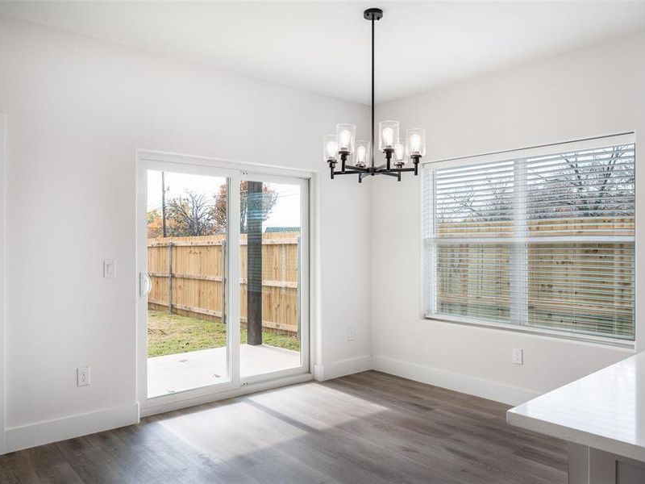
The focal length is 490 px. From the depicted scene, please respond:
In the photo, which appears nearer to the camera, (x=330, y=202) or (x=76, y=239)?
(x=76, y=239)

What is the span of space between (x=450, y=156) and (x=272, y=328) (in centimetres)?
226

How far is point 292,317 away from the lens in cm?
468

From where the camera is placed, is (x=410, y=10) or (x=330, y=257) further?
(x=330, y=257)

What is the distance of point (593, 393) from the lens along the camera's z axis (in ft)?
5.11

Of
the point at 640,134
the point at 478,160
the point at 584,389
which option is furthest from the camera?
the point at 478,160

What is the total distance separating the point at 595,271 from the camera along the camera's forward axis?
12.1ft

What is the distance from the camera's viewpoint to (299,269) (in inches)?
187

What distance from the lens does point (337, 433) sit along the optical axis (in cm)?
337

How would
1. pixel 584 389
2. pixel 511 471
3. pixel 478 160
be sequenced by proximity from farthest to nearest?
pixel 478 160 > pixel 511 471 > pixel 584 389

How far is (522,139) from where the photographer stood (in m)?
4.01

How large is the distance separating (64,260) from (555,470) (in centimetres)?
329

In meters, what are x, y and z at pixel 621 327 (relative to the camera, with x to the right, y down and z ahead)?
(2.13, 0.61, 3.58)

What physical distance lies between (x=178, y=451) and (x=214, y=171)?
7.16ft

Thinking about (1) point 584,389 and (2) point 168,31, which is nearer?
(1) point 584,389

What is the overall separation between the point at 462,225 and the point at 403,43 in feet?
5.69

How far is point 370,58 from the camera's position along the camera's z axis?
3.83m

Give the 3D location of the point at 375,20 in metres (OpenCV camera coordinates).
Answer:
(0.34, -1.42, 3.16)

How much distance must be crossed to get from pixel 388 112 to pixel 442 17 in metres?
1.89

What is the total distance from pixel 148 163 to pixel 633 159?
3.52 meters

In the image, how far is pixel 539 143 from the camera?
3.91 metres

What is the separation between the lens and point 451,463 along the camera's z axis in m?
2.92

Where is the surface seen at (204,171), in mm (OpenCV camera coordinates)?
(-980, -585, 4051)
